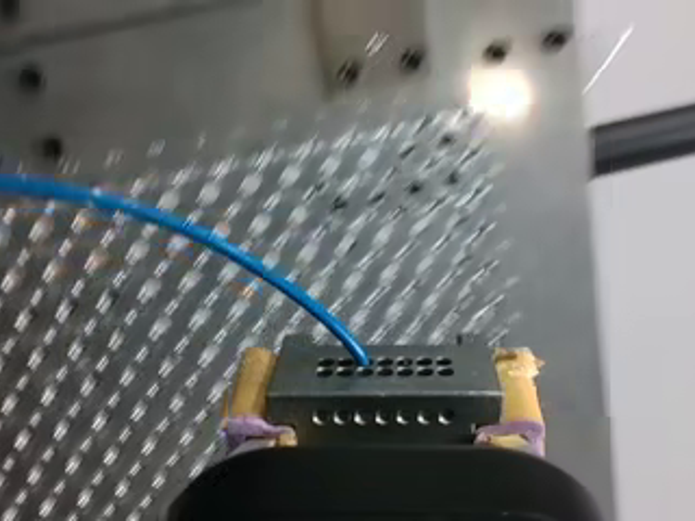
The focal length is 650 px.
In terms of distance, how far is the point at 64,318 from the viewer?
13.07 inches

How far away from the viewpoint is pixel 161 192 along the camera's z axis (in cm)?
32.2

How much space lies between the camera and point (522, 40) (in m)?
0.318

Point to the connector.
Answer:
(383,391)

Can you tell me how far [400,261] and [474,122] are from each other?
0.260 ft

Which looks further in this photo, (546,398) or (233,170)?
(546,398)

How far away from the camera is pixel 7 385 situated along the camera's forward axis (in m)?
0.337

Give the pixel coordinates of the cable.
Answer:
(185, 231)

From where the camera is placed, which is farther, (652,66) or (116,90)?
(652,66)

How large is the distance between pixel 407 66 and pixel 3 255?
0.212 m

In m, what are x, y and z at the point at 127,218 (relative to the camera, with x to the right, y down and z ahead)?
(-0.106, -0.020, 0.324)

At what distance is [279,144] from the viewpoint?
0.321 m

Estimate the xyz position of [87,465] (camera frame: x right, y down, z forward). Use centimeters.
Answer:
(-13.7, 10.9, 35.1)

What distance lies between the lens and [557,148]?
333 mm

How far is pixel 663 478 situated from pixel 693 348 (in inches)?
3.54

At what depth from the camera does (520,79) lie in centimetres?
32.3

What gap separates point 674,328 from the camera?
39.2 cm

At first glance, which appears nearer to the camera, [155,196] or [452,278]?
[155,196]

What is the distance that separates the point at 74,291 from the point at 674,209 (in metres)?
0.332
